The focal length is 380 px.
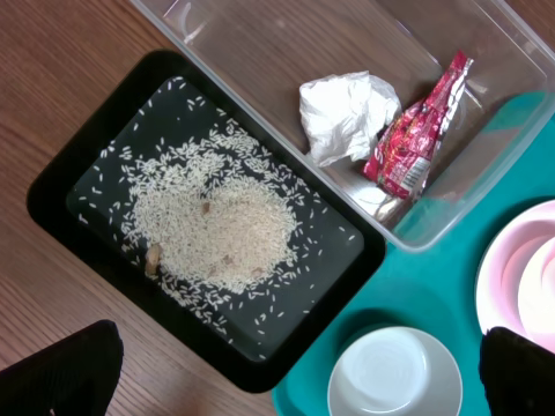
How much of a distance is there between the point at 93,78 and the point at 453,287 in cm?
40.4

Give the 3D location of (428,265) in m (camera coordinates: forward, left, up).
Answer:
(0.364, -0.150, -0.057)

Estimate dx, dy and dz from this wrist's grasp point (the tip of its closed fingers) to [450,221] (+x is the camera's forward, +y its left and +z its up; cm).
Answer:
(16.9, -12.0, 2.4)

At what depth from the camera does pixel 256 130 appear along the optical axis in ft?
1.176

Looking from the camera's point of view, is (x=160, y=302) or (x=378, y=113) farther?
(x=160, y=302)

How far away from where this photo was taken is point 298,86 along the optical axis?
1.184 feet

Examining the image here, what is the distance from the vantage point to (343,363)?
362mm

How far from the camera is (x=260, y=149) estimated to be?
0.362m

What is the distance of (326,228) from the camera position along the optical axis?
0.364 metres

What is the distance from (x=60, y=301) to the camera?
37.1 cm

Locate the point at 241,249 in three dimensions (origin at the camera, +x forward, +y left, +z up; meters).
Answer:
(0.364, 0.034, -0.039)

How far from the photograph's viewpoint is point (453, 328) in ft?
1.198

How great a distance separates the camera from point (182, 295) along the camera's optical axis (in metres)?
0.367

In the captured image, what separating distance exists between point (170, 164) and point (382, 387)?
29.9 cm

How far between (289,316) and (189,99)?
0.229 metres

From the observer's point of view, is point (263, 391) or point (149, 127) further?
point (149, 127)

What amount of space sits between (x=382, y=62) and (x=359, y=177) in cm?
11.4

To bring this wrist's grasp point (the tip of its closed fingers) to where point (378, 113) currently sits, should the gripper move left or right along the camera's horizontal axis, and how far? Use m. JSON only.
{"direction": "right", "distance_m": 0.082}

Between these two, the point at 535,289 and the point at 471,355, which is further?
the point at 471,355

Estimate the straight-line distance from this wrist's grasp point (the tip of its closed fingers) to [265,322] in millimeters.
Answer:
284

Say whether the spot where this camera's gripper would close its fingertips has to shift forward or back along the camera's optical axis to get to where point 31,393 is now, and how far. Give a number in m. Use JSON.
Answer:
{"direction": "back", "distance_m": 0.027}

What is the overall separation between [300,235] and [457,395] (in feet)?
0.680

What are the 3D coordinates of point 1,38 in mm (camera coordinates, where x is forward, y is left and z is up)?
(363, 255, 157)

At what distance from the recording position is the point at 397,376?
0.362 m

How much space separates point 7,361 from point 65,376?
0.384 m
